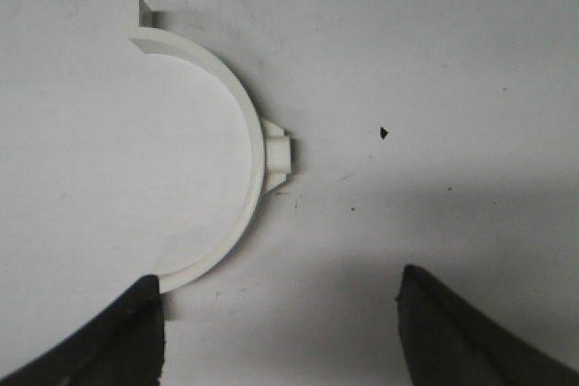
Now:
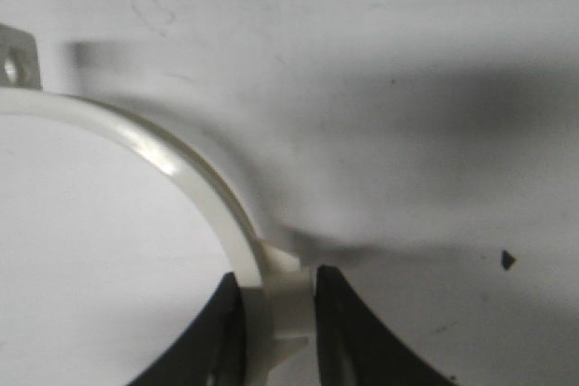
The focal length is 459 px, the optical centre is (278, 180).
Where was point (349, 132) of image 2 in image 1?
[292, 58]
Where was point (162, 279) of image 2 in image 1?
[178, 146]
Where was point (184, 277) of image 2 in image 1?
[191, 144]
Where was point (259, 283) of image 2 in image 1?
moved
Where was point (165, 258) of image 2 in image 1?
[181, 132]
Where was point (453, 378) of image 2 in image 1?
[352, 209]
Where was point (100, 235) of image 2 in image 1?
[142, 118]
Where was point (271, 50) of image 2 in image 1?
[248, 11]
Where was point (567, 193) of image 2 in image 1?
[415, 92]
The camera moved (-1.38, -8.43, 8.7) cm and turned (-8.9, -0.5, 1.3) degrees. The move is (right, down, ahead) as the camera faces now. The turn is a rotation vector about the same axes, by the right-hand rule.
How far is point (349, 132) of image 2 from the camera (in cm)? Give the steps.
Same point in image 1: (292, 58)
Lens distortion: small
With the camera's turn undone = (292, 58) rotated by (8.9, 0.5, -1.3) degrees = (293, -23)
Parallax in y = -23 - 132 = -155 px
Pixels from centre = -23 - 180 = -203 px
Depth = (focal length * move down - pixels from centre * move ahead) / parallax = (459 * (-8.43) - (-203) * 8.7) / (-155) = (-3869.37 - (-1766.1)) / (-155) = -2103.27 / (-155) = 13.6 cm
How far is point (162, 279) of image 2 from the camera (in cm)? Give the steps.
Same point in image 1: (178, 146)
Lens distortion: small
With the camera's turn undone = (178, 146) rotated by (8.9, 0.5, -1.3) degrees = (178, 75)
Parallax in y = 75 - 279 = -204 px
Pixels from centre = 75 - 180 = -105 px
Depth = (focal length * move down - pixels from centre * move ahead) / parallax = (459 * (-8.43) - (-105) * 8.7) / (-204) = (-3869.37 - (-913.5)) / (-204) = -2955.87 / (-204) = 14.5 cm
